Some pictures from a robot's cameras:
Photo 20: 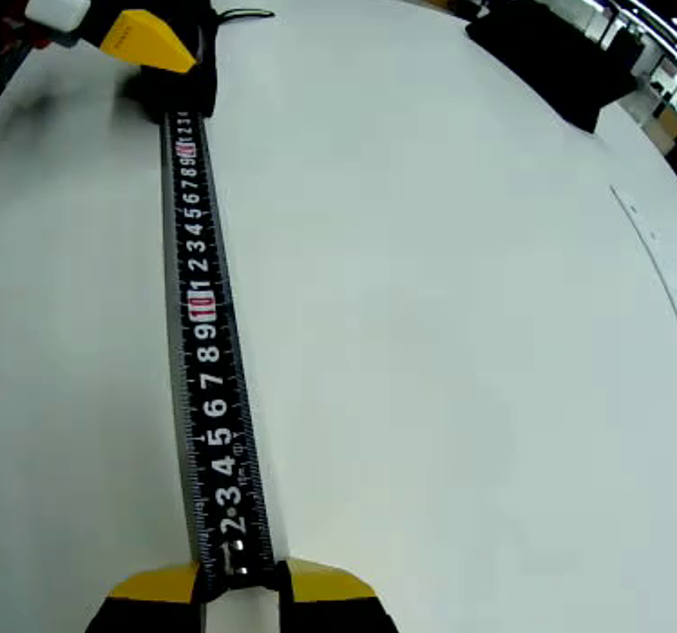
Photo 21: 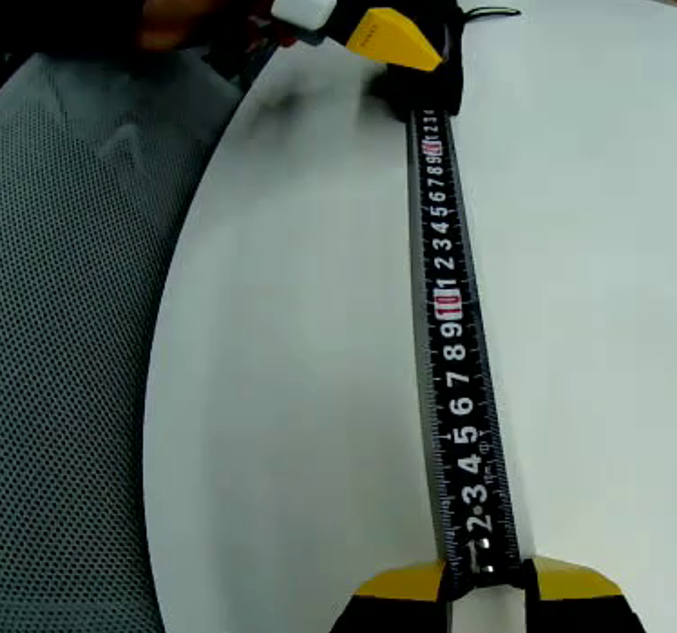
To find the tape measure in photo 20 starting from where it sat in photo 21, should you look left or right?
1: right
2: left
2: left
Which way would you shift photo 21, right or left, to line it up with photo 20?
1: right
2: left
2: left
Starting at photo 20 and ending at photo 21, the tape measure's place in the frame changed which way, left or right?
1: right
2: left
1: right
